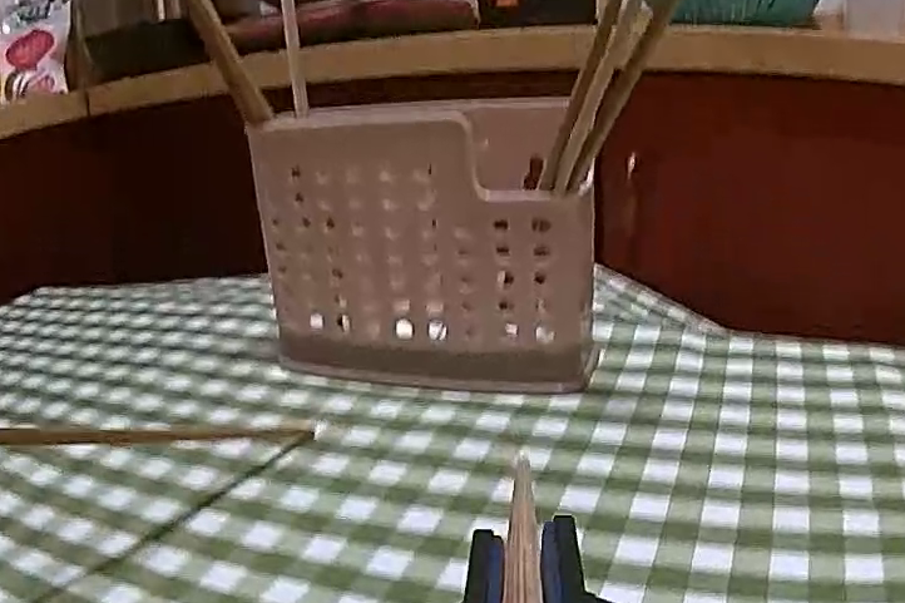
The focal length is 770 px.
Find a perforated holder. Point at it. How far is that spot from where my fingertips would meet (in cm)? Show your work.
Where the fingertips would meet: pixel (523, 574), depth: about 12.9 cm
Perforated holder: pixel (418, 261), depth: about 38.3 cm
Ahead = object depth - fingertip depth = 38.3 - 12.9 = 25.4 cm
Right of the fingertips: about -5.1 cm
Down from the fingertips: about -8.7 cm
Total distance = sqrt(ahead^2 + right^2 + down^2) = sqrt(25.4^2 + (-5.1)^2 + (-8.7)^2) = 27.3 cm
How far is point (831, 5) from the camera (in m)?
1.007
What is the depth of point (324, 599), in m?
0.257
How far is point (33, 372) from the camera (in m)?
0.459
